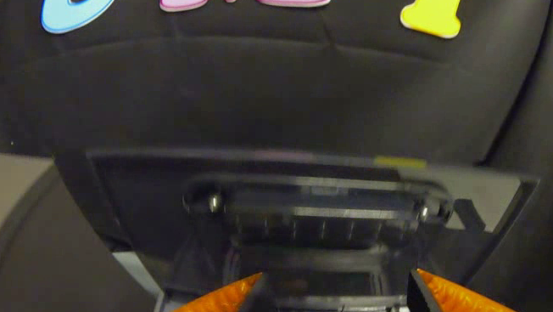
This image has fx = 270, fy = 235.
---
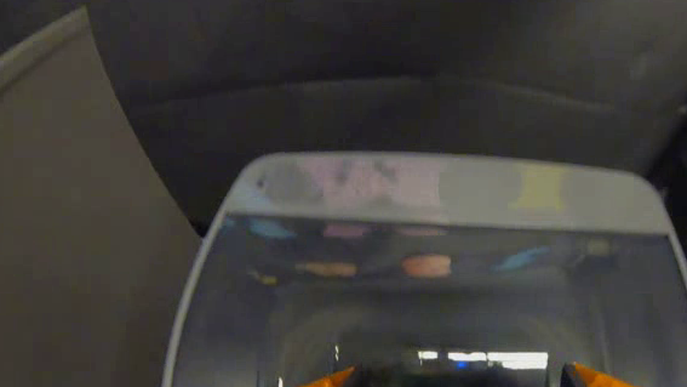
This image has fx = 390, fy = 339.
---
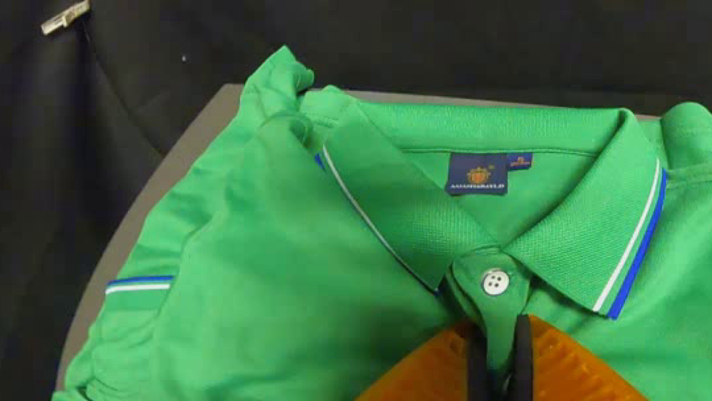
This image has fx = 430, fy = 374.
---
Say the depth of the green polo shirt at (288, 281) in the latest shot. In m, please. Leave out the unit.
0.162

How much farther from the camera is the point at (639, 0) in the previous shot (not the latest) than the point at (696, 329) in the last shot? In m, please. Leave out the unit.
0.243

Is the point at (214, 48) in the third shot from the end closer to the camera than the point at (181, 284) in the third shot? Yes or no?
no

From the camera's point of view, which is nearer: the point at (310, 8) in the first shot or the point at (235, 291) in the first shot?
point at (235, 291) in the first shot

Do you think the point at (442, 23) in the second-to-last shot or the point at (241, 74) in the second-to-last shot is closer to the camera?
point at (442, 23) in the second-to-last shot

